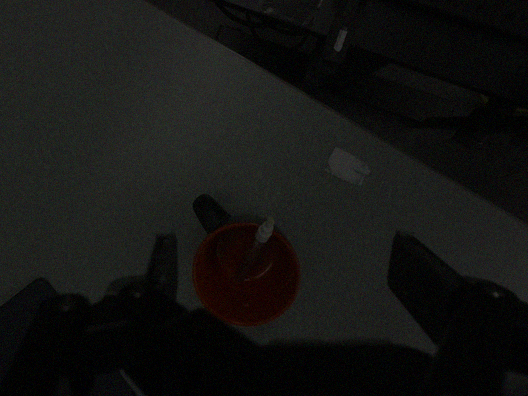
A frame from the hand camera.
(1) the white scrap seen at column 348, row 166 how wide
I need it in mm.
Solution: It's about 25 mm across.
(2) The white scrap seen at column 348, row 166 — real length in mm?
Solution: Around 39 mm long.
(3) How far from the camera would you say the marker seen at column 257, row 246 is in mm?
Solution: Its depth is about 330 mm.
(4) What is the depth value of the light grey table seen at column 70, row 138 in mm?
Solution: The light grey table seen at column 70, row 138 sits about 429 mm away.
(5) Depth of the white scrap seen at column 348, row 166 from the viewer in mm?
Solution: Depth: 389 mm.
